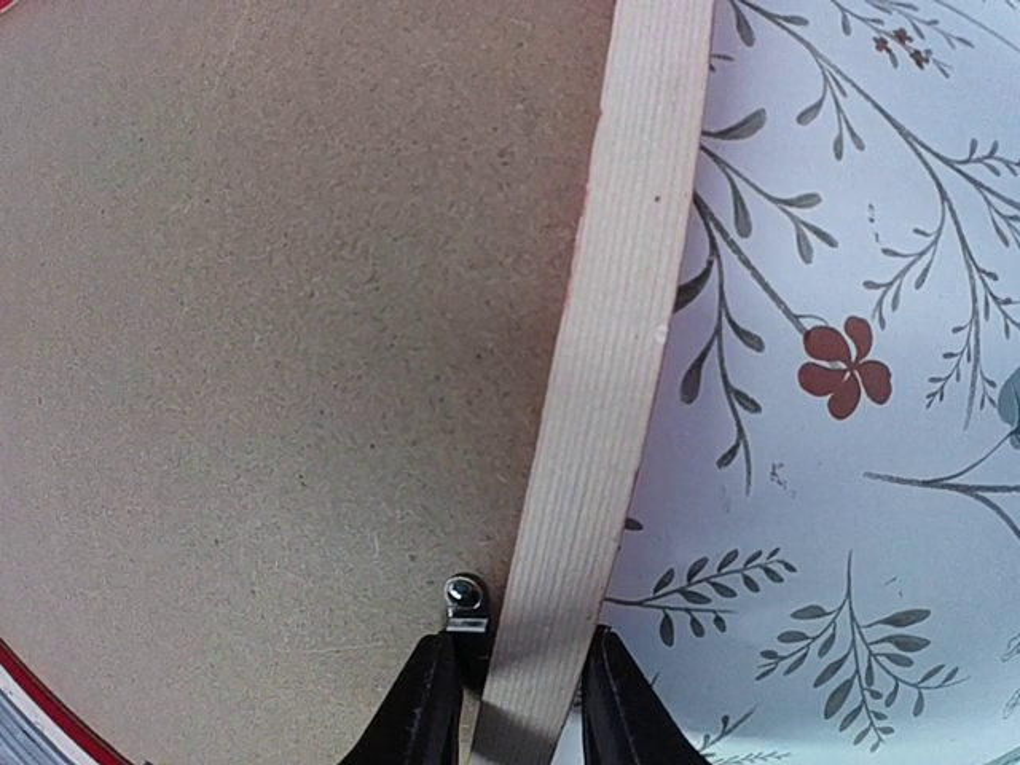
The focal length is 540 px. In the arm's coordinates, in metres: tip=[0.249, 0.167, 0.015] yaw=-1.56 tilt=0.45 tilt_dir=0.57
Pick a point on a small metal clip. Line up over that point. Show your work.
Small metal clip: at (464, 600)
Going straight down, the gripper lands at: (519, 657)
Gap right in the picture ≈ -0.010 m
Gap up in the picture ≈ 0.011 m
Picture right, in the arm's axes = (cos(yaw), sin(yaw)) = (cos(-1.56), sin(-1.56)) = (0.011, -1.000)
Picture up, in the arm's axes = (-sin(yaw), cos(yaw)) = (1.000, 0.011)
Move = gap right × picture right + gap up × picture up = -0.010 × (0.011, -1.000) + 0.011 × (1.000, 0.011) = (0.011, 0.010) m
New position = tip + move = (0.249, 0.167) + (0.011, 0.010) = (0.260, 0.177) m
Length of the move = √(0.011² + 0.010²) = 0.015 m
Lined up before the move (within 0.02 m)? 0.015 < 0.02, so yes
